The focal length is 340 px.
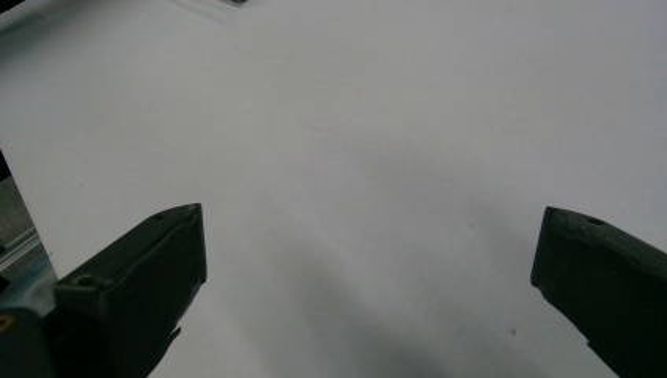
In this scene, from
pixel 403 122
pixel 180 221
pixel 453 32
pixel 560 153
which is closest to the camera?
pixel 180 221

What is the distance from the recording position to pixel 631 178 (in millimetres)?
136

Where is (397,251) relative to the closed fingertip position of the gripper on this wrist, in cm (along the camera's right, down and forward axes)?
(1.8, 2.0, 3.1)

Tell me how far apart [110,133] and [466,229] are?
0.780 feet

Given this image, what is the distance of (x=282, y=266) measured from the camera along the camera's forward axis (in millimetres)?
152

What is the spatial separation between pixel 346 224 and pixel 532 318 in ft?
0.260

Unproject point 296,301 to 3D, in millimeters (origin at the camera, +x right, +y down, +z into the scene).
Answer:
(-15, 47, 142)

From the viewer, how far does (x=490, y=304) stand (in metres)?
0.124

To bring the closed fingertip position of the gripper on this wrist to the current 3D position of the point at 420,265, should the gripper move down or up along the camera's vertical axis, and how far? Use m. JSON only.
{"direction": "down", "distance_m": 0.024}

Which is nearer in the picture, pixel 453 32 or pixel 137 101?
pixel 453 32

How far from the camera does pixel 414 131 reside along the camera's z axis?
17.6 cm

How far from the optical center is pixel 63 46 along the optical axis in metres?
0.337

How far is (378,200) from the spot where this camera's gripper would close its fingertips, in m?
0.048

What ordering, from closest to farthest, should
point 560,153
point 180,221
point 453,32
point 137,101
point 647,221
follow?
point 180,221 < point 647,221 < point 560,153 < point 453,32 < point 137,101

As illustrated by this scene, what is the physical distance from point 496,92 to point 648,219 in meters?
0.086

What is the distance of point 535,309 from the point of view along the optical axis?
120 mm

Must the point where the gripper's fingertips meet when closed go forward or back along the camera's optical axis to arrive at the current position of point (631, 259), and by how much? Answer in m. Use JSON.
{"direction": "back", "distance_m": 0.051}

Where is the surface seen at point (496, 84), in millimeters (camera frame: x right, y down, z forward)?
(86, -55, 180)

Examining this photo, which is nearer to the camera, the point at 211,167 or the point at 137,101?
the point at 211,167

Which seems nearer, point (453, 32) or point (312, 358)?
point (312, 358)

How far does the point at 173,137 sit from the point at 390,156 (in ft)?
0.461

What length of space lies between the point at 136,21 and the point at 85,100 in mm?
109

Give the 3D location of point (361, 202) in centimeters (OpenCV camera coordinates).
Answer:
(1.3, 0.6, 16.0)

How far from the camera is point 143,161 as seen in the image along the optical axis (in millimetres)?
213

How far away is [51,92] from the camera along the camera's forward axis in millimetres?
291

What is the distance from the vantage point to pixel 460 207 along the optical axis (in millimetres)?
147

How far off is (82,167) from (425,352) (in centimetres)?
23.4
